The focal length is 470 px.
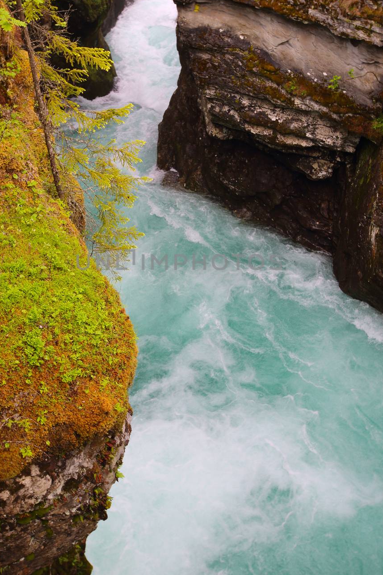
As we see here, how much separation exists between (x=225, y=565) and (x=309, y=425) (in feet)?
12.1

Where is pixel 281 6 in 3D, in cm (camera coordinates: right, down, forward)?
(226, -702, 1141)

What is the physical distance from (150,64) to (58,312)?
20944 mm

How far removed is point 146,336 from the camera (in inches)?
526

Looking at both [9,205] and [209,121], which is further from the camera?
[209,121]

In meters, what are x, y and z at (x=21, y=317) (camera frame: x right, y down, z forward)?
(-2.39, 0.42, 6.56)

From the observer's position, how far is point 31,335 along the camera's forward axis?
6.45 metres

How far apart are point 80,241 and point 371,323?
9107 mm

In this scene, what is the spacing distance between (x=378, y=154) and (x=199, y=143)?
699 centimetres

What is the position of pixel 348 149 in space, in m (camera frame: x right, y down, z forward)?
(4.35, -3.84, 12.95)

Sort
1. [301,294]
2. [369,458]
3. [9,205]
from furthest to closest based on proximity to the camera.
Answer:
[301,294] > [369,458] > [9,205]

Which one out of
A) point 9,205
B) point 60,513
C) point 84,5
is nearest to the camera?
point 60,513

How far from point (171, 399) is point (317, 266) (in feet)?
22.2

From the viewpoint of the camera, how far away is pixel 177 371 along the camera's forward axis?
1250 cm

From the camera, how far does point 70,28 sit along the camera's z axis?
61.5ft

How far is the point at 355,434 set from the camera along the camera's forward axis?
37.9 feet

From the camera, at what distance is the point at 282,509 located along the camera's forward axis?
10218mm

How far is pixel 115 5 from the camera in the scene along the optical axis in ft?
83.0

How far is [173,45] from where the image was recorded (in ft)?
80.3

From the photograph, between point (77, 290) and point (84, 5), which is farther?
point (84, 5)

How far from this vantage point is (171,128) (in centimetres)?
1811

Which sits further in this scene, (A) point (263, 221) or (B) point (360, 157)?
(A) point (263, 221)

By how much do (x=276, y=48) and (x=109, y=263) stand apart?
7.29 m
